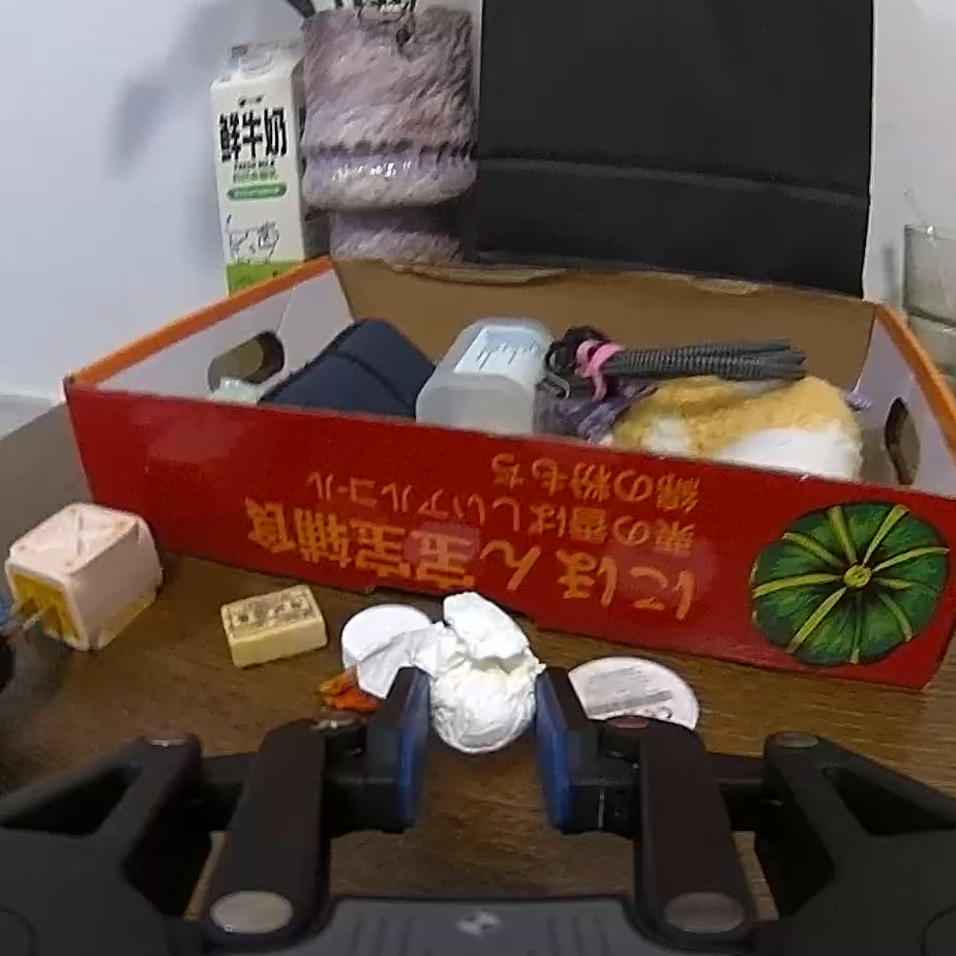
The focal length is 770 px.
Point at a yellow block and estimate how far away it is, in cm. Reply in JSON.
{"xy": [274, 628], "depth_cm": 23.4}
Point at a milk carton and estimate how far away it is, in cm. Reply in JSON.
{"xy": [259, 173], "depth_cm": 54.3}
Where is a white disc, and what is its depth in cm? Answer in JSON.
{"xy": [631, 690], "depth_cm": 20.8}
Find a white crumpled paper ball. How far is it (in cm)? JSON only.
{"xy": [481, 680], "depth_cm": 14.3}
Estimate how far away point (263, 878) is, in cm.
6.1
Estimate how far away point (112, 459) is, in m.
0.275
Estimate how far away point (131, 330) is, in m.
0.804
